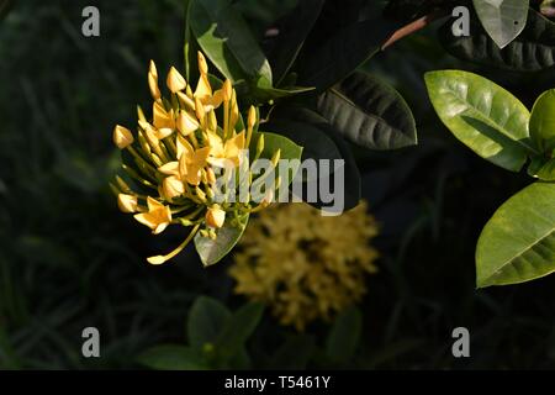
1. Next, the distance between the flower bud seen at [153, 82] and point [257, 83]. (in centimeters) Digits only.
5.7
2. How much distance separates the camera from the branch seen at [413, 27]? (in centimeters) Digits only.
68.5
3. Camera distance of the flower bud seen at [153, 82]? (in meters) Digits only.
0.621
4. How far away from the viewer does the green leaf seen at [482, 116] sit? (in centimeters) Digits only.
63.7
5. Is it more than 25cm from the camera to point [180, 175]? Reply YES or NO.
YES.
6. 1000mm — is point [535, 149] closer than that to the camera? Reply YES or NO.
YES.
